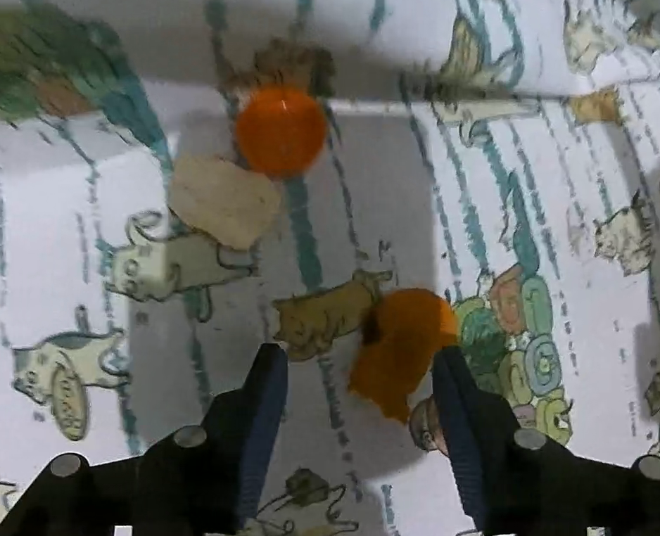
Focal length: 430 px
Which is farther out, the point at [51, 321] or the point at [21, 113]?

the point at [51, 321]

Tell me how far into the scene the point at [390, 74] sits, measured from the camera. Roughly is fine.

6 in

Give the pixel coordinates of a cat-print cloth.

[606, 198]

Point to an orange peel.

[402, 345]

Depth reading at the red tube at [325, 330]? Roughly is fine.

not found

